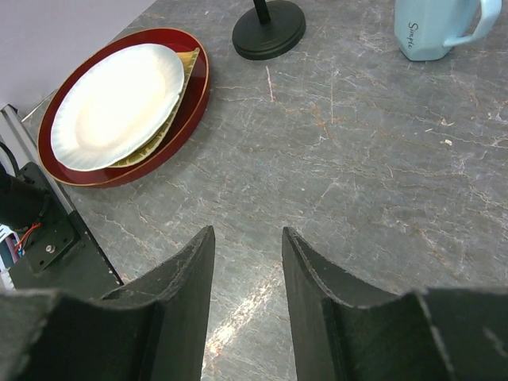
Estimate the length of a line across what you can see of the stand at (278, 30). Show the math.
True size ≈ 11.0 cm
Opposite edges: (233, 30), (305, 30)
Apparent size = 305 − 233 = 72 px
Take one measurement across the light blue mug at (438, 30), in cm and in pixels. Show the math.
True size ≈ 9.5 cm
Opposite edges: (394, 30), (489, 30)
Apparent size = 489 − 394 = 95 px
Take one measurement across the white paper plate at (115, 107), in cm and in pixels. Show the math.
True size ≈ 20.6 cm
Opposite edges: (61, 162), (172, 50)
Apparent size = √((172 − 61)² + (162 − 50)²) = 158 px
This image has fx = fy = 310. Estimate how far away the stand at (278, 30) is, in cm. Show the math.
Depth = focal length × true size ÷ apparent size = 310 × 11.0 ÷ 72 = 47.4 cm
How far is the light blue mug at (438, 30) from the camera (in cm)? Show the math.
Depth = focal length × true size ÷ apparent size = 310 × 9.5 ÷ 95 = 31.0 cm
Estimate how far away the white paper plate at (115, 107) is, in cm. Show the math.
Depth = focal length × true size ÷ apparent size = 310 × 20.6 ÷ 158 = 40.4 cm
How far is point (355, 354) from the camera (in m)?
0.06
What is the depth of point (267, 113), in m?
0.41
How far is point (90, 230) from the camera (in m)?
0.41
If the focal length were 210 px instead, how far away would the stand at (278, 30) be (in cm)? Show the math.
Depth = focal length × true size ÷ apparent size = 210 × 11.0 ÷ 72 = 32.1 cm
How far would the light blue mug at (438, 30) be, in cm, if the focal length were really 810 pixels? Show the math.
Depth = focal length × true size ÷ apparent size = 810 × 9.5 ÷ 95 = 81.0 cm
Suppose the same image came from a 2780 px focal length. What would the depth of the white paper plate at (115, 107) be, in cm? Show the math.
Depth = focal length × true size ÷ apparent size = 2780 × 20.6 ÷ 158 = 362.5 cm
